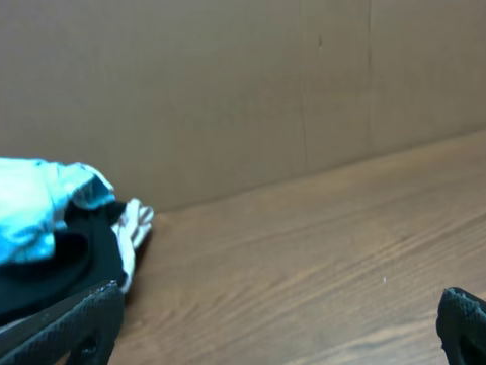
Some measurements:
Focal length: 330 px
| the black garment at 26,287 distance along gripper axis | 15 centimetres |
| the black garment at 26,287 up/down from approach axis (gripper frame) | 14 centimetres down |
